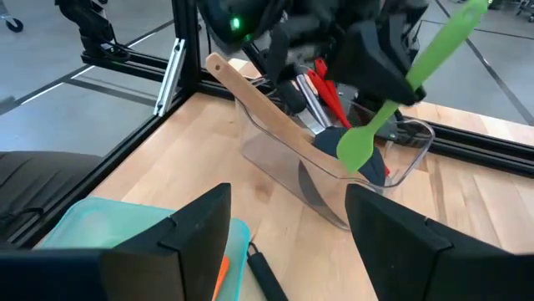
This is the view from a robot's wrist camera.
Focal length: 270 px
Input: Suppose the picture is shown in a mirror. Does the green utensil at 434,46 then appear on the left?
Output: Yes
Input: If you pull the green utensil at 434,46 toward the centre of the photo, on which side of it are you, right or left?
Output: Left
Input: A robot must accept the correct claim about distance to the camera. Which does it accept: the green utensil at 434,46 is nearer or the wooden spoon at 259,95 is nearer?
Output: The green utensil is nearer
